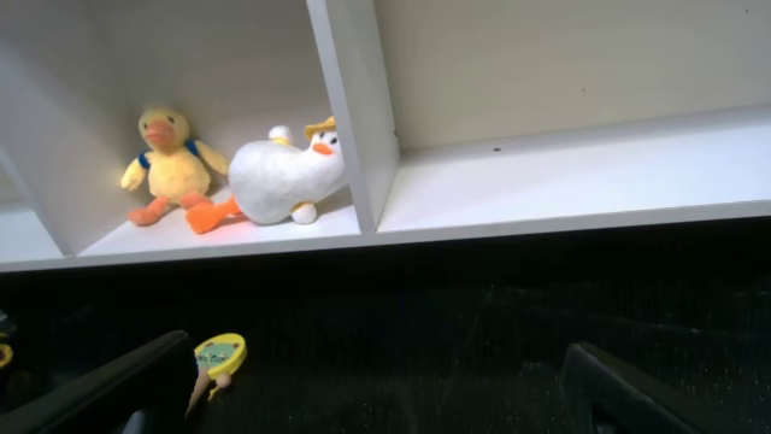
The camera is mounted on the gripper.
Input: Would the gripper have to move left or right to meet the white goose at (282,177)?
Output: left
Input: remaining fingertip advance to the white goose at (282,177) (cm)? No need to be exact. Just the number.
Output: 24
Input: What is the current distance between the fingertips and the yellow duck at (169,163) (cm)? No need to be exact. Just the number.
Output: 43
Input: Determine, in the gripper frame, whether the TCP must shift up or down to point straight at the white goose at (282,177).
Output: down
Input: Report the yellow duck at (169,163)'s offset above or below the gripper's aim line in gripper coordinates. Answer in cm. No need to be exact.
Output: down by 8
